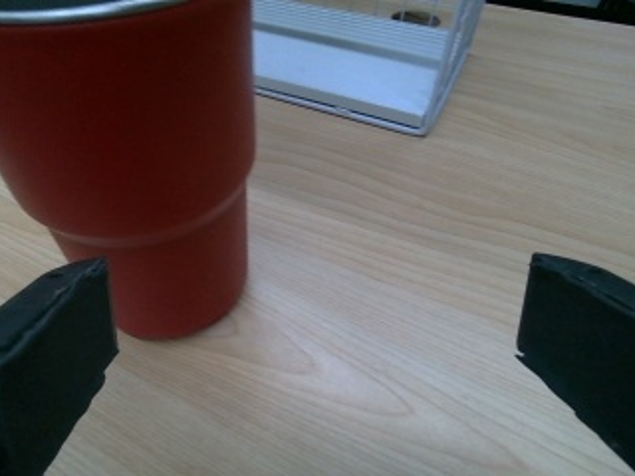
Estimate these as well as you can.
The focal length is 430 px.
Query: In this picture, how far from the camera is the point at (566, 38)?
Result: 42.8 cm.
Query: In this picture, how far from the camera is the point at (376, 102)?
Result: 29.7 cm.
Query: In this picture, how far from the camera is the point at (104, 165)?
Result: 10.5 cm.
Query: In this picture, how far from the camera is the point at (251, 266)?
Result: 20.9 cm.
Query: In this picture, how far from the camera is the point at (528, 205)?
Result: 25.5 cm.
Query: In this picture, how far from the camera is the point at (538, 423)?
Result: 16.8 cm.
